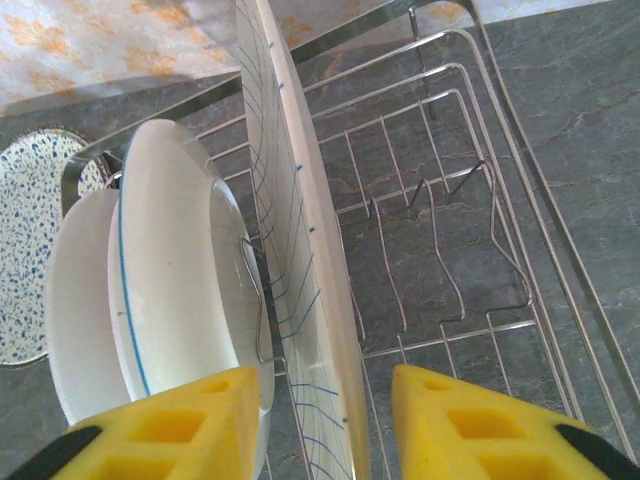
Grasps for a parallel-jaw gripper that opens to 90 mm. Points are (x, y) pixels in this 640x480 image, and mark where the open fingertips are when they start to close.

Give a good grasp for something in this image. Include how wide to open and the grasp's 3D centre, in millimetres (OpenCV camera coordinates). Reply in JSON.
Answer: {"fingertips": [[476, 42], [495, 119]], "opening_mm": 66, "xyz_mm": [123, -120, 295]}

